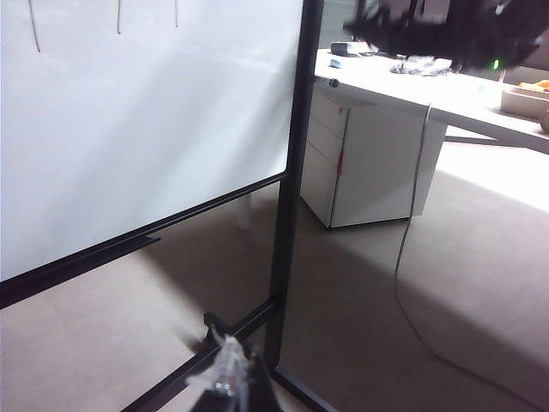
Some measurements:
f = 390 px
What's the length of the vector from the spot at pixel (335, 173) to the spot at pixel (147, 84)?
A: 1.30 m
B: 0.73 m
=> A: 1.30 m
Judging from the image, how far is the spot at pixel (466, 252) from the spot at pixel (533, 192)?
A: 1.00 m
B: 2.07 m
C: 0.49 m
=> A: 1.00 m
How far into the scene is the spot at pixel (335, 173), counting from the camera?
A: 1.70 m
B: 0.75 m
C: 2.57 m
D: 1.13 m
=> A: 1.70 m
